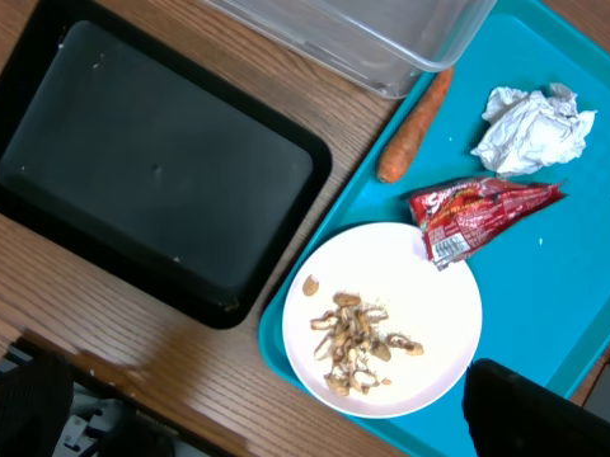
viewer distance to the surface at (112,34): 34 cm
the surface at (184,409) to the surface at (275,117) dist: 29 cm
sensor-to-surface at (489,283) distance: 42 cm
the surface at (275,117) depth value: 37 cm
